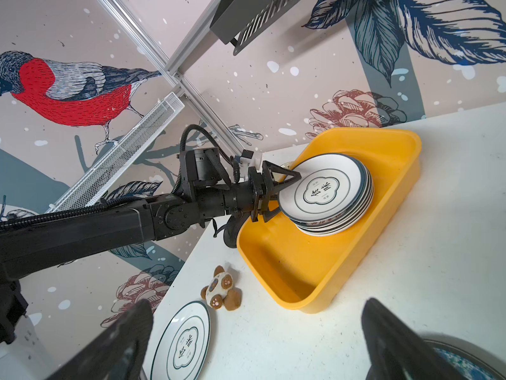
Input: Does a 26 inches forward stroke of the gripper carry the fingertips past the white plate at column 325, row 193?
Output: Yep.
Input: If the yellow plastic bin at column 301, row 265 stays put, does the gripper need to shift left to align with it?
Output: Nope.
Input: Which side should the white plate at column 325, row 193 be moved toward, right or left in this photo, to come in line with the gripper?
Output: Left.
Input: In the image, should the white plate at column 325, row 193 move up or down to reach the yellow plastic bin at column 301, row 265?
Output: Down.
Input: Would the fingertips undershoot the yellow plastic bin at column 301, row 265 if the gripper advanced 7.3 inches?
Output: Yep.
